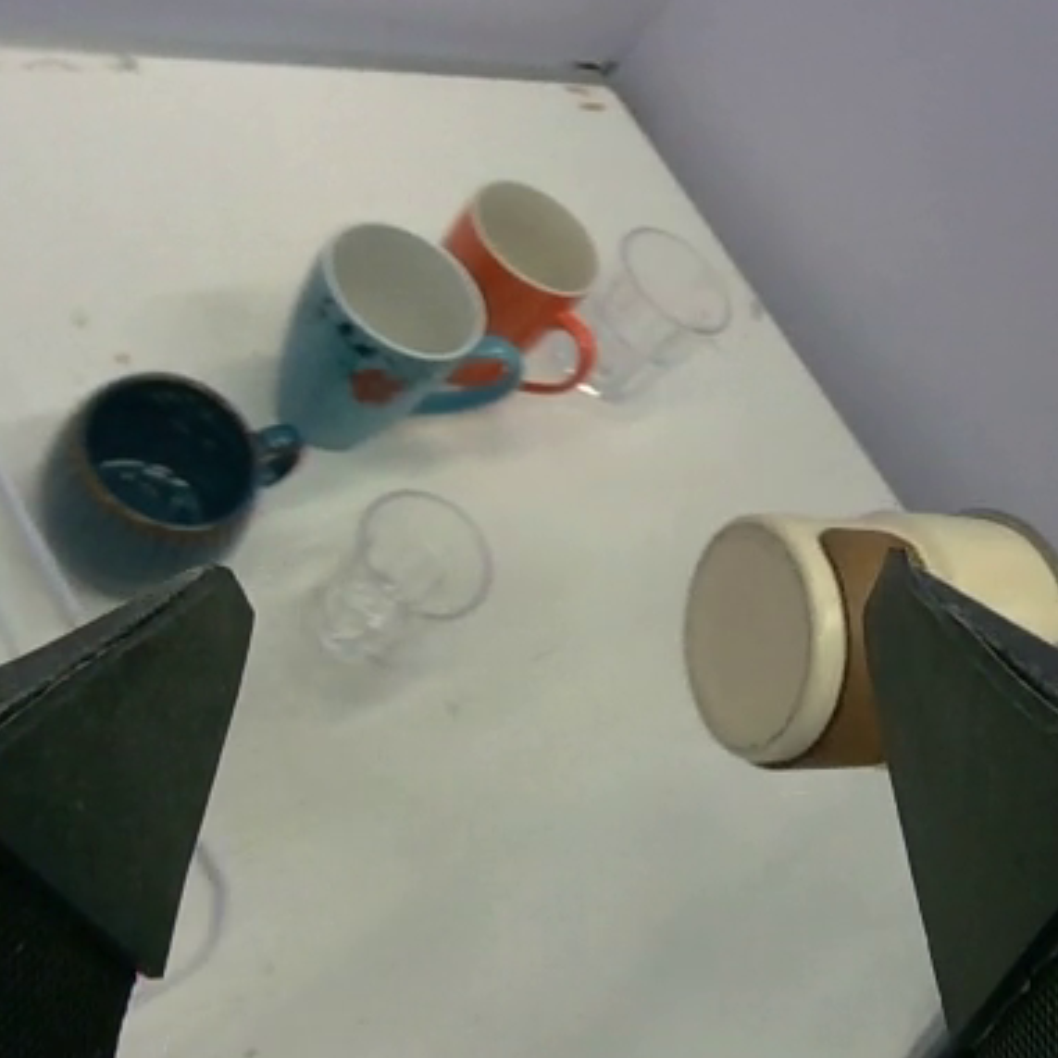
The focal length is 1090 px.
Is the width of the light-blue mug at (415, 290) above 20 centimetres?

no

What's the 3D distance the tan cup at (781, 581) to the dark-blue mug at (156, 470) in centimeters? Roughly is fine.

approximately 32 centimetres

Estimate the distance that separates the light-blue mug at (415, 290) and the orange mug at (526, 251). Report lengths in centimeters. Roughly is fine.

approximately 9 centimetres

